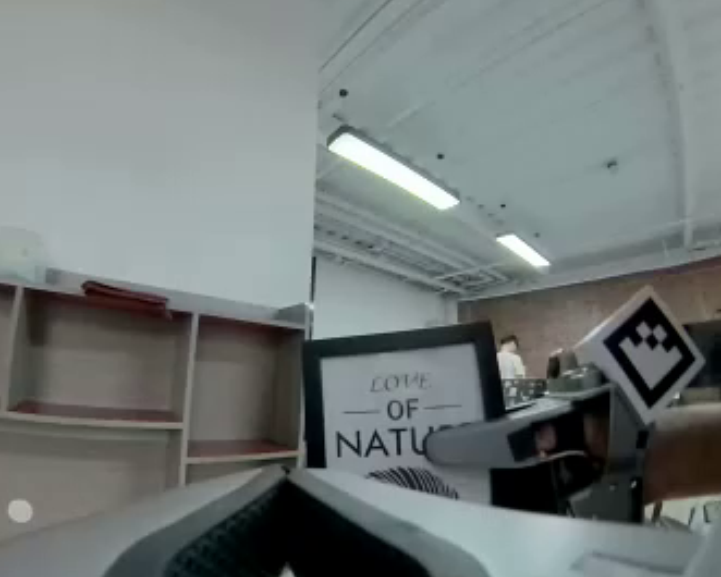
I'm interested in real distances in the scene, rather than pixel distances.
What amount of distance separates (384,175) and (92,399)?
2.065 metres

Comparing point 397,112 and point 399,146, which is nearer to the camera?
point 397,112

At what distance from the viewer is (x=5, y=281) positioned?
1.077ft

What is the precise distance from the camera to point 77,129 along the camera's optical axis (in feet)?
1.742

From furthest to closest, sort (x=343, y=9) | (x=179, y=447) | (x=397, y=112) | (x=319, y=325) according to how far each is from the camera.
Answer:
(x=319, y=325) → (x=397, y=112) → (x=343, y=9) → (x=179, y=447)

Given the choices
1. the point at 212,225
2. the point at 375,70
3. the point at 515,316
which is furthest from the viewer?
the point at 515,316

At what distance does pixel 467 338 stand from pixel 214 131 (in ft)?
2.750

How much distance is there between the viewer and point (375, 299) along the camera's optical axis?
4.256 m

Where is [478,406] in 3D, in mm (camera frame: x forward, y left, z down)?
(241, -90, 86)

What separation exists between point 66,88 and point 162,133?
273mm

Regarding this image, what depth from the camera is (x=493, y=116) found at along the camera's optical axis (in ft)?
7.214

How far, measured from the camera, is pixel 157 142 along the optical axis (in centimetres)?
66.7

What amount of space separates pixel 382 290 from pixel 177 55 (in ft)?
12.382

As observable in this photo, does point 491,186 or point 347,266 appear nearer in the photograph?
point 491,186

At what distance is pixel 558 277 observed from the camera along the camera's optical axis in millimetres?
4477

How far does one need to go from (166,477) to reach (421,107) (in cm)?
241.6

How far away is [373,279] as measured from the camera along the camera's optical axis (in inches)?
168.89

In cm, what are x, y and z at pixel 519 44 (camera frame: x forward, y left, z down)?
(162.3, -95.2, -134.6)

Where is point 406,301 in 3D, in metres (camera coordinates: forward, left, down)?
(4.661, -0.637, 0.179)

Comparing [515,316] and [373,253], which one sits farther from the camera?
[515,316]

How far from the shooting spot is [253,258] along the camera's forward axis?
80.1 cm

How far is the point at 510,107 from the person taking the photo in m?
2.105

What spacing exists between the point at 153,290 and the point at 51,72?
626mm
